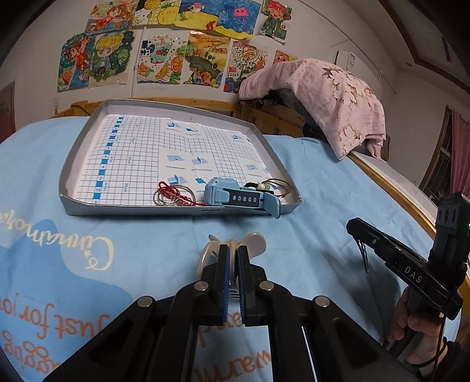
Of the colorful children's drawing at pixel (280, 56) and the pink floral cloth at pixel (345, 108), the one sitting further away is the colorful children's drawing.
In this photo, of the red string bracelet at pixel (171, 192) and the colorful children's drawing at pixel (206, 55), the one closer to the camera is the red string bracelet.
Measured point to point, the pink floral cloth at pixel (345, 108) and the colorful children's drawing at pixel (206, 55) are 86 centimeters apart.
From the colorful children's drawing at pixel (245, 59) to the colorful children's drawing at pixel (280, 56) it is 28 centimeters.
